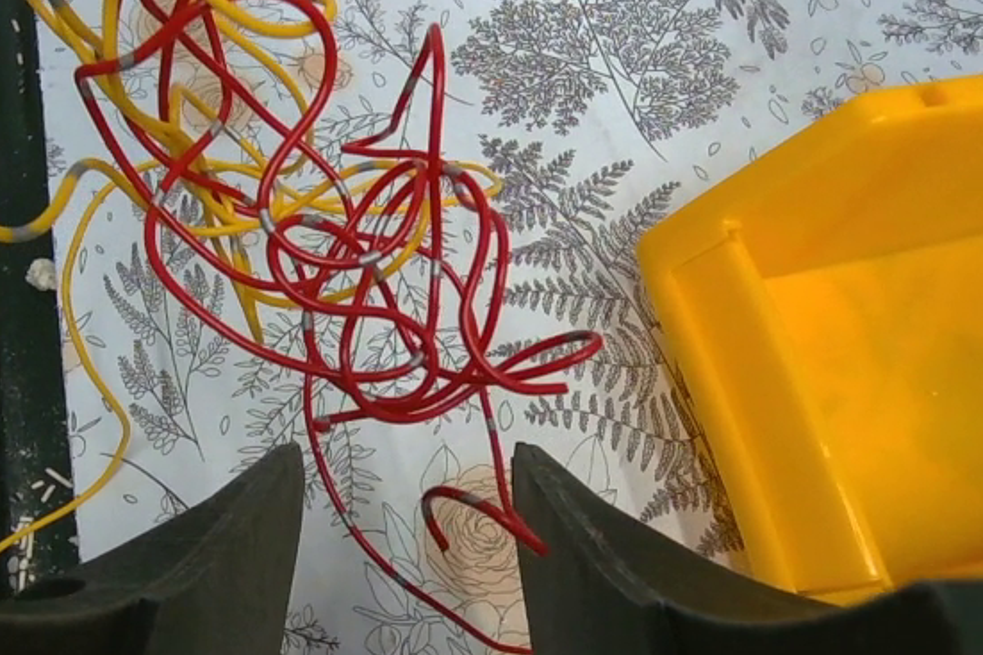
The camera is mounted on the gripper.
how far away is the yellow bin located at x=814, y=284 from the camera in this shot Around 0.229 metres
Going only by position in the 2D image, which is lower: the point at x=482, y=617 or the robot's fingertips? The point at x=482, y=617
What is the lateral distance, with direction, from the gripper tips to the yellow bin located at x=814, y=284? Right 0.133 metres
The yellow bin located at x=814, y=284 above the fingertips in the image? Yes
